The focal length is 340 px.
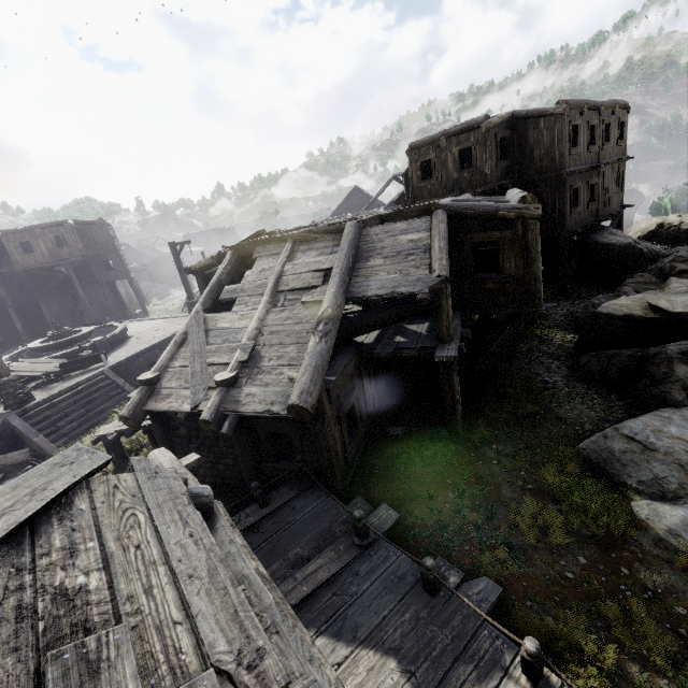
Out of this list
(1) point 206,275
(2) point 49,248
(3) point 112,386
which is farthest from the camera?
(2) point 49,248

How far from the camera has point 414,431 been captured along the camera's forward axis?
938 centimetres

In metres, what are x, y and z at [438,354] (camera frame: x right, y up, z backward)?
(2.19, -0.24, -8.00)

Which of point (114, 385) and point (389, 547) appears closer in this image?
point (389, 547)

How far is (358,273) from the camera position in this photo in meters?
8.90

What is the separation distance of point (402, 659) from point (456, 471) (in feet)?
13.7

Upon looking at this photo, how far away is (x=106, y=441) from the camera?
1045 cm

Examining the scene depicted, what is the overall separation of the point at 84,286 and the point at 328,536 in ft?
116

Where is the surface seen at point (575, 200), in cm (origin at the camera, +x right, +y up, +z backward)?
(1161, 719, -1723)

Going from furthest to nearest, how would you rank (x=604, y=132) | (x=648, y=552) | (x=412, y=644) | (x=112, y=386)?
(x=604, y=132) → (x=112, y=386) → (x=648, y=552) → (x=412, y=644)

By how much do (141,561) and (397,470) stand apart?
6.81 meters

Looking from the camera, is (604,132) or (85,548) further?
(604,132)

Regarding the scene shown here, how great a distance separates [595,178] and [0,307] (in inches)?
1812

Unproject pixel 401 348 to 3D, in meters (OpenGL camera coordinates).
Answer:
(1.47, -0.12, -8.77)

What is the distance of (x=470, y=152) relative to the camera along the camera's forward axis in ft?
60.6

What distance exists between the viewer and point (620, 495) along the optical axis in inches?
270

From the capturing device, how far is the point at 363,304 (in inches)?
431

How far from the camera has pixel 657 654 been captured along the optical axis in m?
4.52

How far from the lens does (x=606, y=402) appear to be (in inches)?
372

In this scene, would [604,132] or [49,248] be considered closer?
[604,132]

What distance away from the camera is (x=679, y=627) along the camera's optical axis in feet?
15.8

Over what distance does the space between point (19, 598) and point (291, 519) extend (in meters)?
5.82

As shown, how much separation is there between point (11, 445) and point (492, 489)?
52.7 feet
